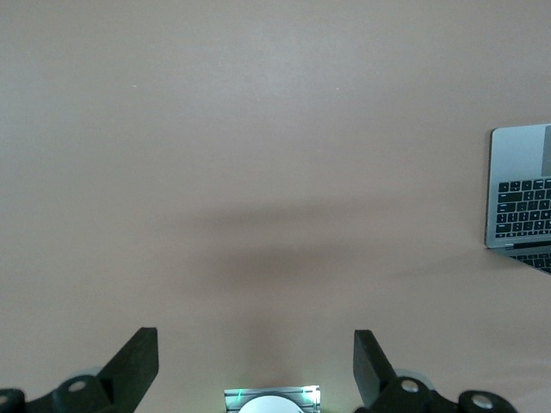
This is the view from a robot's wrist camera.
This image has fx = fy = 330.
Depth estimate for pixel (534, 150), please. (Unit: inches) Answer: 21.7 inches from the camera.
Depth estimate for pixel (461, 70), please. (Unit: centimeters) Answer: 52.6 centimeters.
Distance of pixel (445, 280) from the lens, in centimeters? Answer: Close to 61.1 centimeters.
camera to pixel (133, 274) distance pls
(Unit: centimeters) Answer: Its depth is about 61.3 centimeters.
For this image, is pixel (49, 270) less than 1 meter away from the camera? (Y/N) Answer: Y
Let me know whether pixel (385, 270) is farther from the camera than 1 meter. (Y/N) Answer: N
